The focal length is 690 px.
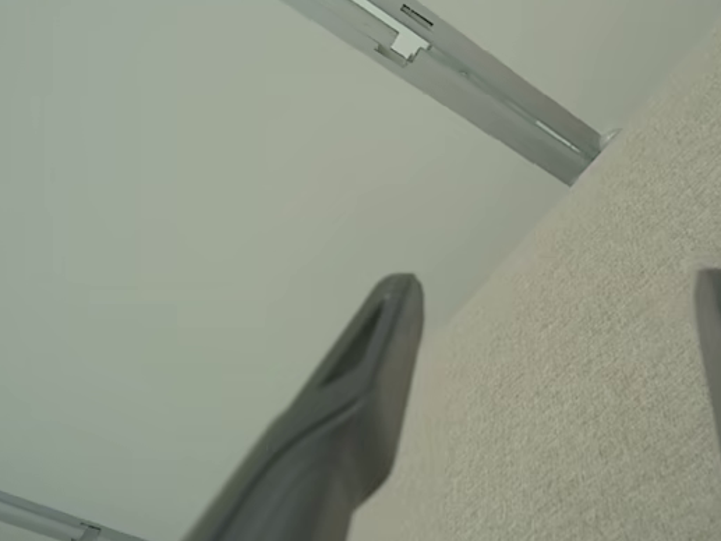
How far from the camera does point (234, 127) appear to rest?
0.801m

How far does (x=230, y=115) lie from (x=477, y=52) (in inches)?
10.94

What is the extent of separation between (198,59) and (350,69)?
6.16 inches

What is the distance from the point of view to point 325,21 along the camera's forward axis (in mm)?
715

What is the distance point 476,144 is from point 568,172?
11.2cm

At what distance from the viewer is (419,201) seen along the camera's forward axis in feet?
2.690

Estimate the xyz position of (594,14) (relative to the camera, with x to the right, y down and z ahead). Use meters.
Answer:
(0.238, -0.267, 0.667)

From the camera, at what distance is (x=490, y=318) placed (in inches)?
17.72

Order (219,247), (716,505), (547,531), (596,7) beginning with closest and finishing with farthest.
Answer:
(716,505)
(547,531)
(596,7)
(219,247)

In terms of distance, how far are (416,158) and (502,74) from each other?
0.453ft

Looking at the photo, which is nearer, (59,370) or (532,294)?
(532,294)

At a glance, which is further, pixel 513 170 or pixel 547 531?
pixel 513 170

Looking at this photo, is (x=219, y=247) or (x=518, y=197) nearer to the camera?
(x=518, y=197)

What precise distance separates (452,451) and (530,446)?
0.275ft

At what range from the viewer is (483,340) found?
17.18 inches

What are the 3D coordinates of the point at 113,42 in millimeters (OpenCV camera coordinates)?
(-247, -234, 765)

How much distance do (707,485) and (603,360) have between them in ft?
0.300

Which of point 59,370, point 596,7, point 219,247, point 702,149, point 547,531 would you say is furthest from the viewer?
point 59,370

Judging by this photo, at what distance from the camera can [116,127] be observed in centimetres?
82.5

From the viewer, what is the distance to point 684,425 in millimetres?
228

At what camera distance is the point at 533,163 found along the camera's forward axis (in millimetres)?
767

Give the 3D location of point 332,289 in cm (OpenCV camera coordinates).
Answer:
(-3.2, 2.4, 91.6)

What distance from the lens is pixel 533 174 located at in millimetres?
775
